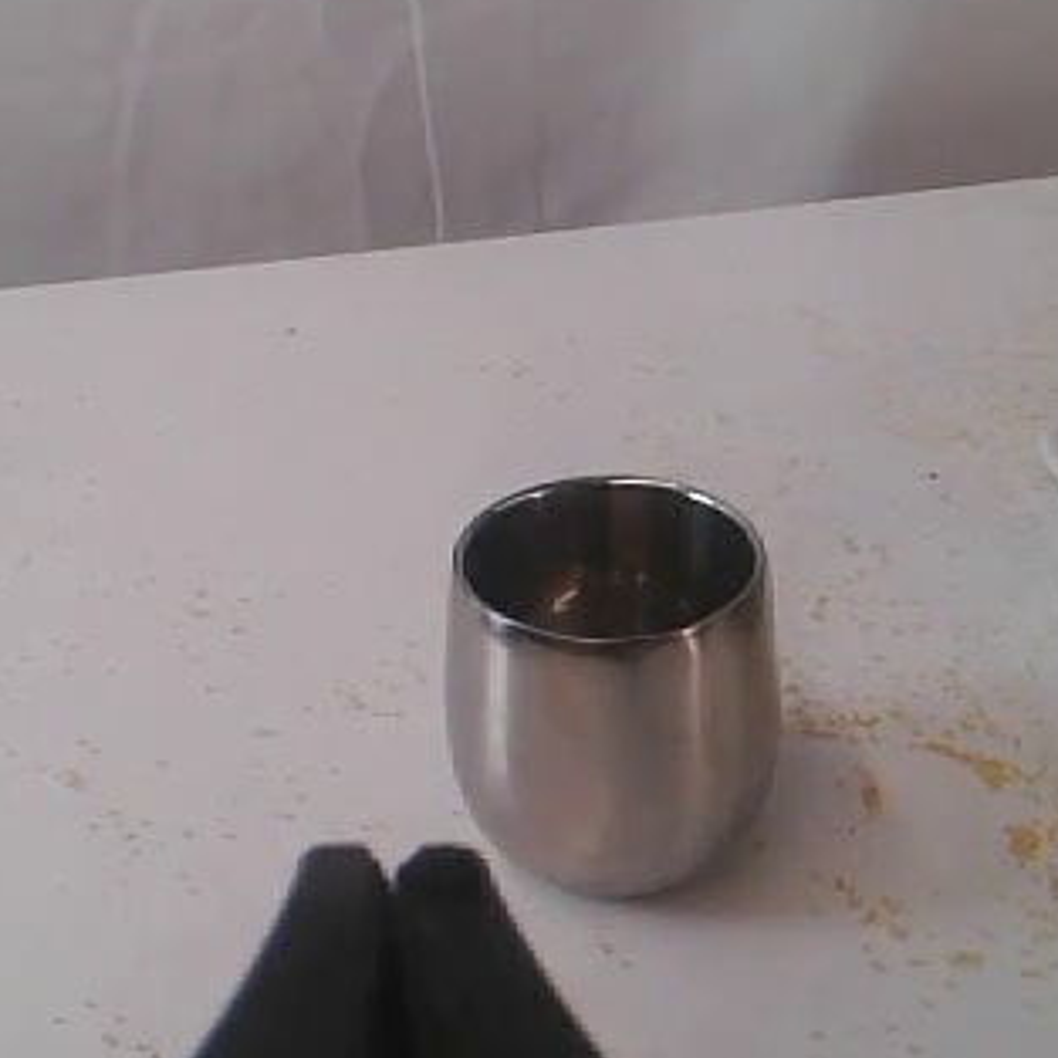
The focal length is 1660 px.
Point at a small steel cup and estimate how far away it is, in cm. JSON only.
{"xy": [616, 714], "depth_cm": 33.6}
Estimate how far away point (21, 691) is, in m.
0.456
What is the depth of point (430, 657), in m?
0.455
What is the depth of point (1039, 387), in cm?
56.8
